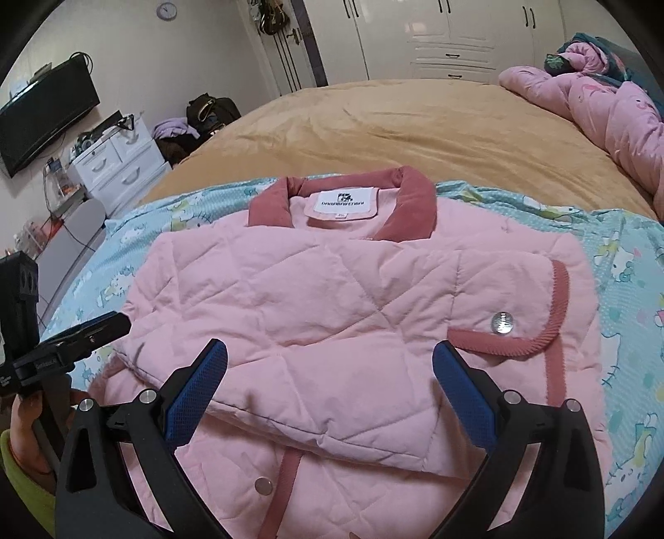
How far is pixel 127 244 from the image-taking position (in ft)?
1.51

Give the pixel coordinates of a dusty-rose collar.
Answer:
(410, 203)

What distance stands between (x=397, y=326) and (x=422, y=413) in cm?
5.7

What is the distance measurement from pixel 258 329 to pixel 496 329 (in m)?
0.15

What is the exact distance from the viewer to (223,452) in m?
0.15

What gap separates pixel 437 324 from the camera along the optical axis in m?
0.14

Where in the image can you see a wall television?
[42,111]

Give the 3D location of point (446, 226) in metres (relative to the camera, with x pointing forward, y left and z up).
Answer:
(0.248, -0.123, 0.050)

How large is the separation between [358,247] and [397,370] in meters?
0.10

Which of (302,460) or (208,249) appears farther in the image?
(208,249)

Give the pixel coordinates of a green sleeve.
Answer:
(22, 488)

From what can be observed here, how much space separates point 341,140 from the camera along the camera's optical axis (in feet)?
1.67

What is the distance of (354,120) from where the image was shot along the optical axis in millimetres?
610

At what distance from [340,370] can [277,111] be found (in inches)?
45.09

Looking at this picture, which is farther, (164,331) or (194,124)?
(194,124)

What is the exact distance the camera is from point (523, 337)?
109 millimetres

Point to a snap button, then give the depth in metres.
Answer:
(501, 322), 0.122 metres

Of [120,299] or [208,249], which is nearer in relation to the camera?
[208,249]

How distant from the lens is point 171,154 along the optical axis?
1.29 metres

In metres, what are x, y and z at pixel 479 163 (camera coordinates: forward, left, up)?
(0.353, -0.255, 0.187)

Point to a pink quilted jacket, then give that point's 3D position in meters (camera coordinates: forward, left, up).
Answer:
(332, 299), at (0.167, -0.001, -0.017)

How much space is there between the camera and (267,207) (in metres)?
0.31
